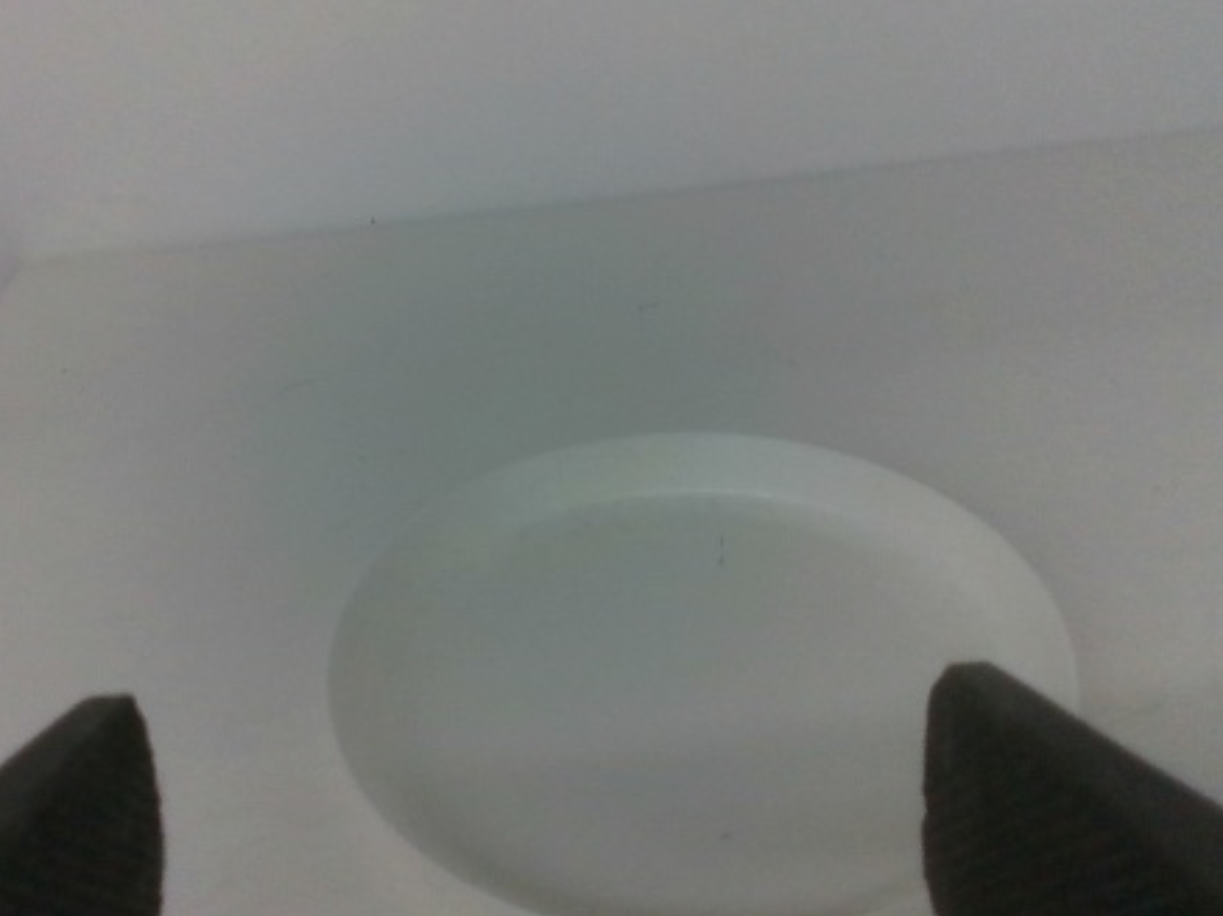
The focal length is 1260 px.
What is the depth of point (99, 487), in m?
0.46
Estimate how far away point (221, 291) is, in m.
0.60
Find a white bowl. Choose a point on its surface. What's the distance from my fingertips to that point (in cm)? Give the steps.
Where the fingertips would meet: pixel (552, 777), depth: about 11.9 cm
White bowl: pixel (702, 677), depth: about 34.0 cm
Forward = object depth - fingertip depth = 34.0 - 11.9 = 22.1 cm
Right of the fingertips: about 4.8 cm
Down from the fingertips: about 3.1 cm
Straight-line distance = sqrt(forward^2 + right^2 + down^2) = sqrt(22.1^2 + 4.8^2 + 3.1^2) = 22.8 cm
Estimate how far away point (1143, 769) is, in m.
0.09
